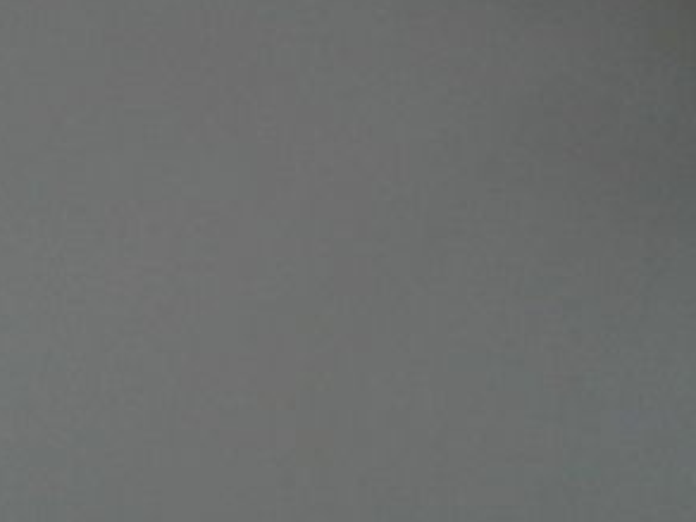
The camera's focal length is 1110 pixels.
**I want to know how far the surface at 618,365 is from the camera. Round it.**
Around 42cm

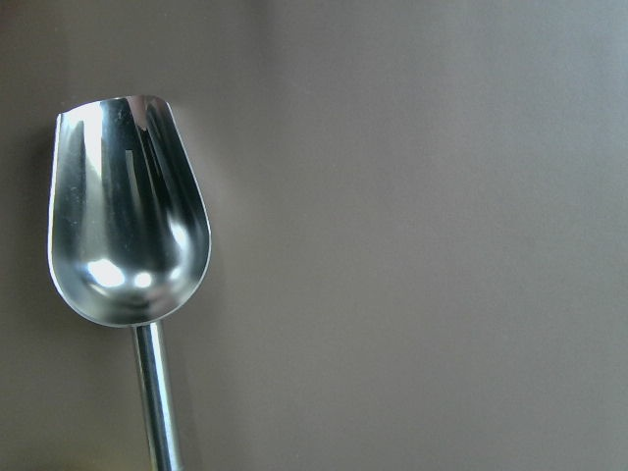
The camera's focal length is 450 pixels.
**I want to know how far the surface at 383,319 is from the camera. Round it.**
Around 32cm

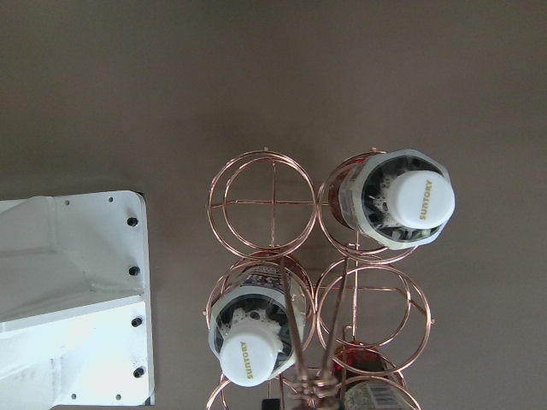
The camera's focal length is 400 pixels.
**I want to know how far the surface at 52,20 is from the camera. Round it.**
Around 53cm

